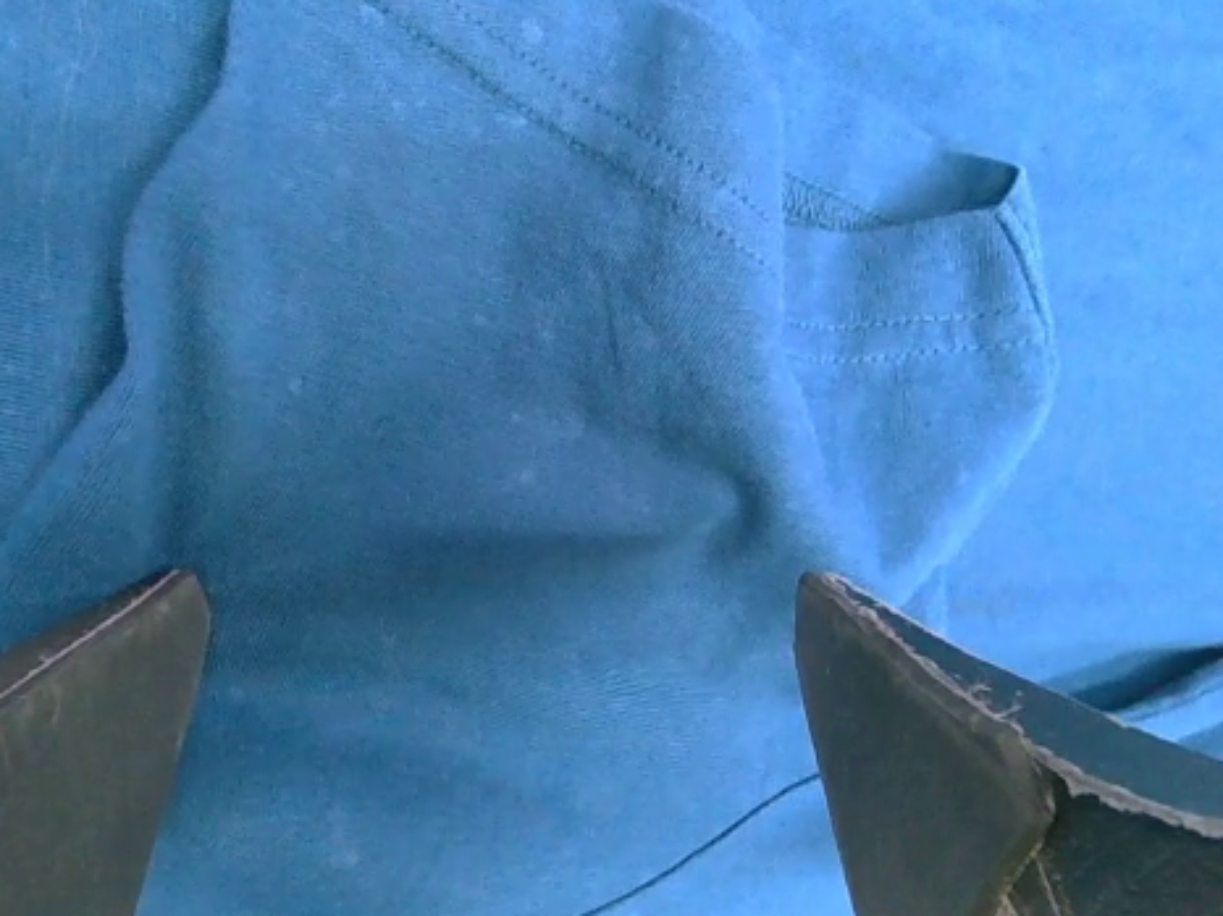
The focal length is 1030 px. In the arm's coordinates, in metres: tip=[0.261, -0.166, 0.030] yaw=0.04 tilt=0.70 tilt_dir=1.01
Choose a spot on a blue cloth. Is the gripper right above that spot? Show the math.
Blue cloth: pixel (290, 195)
Spot straight below the gripper: (459, 560)
Offset right in the picture ≈ -0.022 m
Offset up in the picture ≈ 0.056 m
Picture right, in the arm's axes = (cos(yaw), sin(yaw)) = (cos(0.04), sin(0.04)) = (0.999, 0.040)
Picture up, in the arm's axes = (-sin(yaw), cos(yaw)) = (-0.040, 0.999)
Move = offset right * picture right + offset up * picture up = -0.022 * (0.999, 0.040) + 0.056 * (-0.040, 0.999) = (-0.024, 0.055) m
Target = tip + move = (0.261, -0.166) + (-0.024, 0.055) = (0.237, -0.111) m
Distance to move = sqrt((-0.024)^2 + 0.055^2) = 0.060 m
Lined up (within 0.02 m)? 0.060 >= 0.02, so no
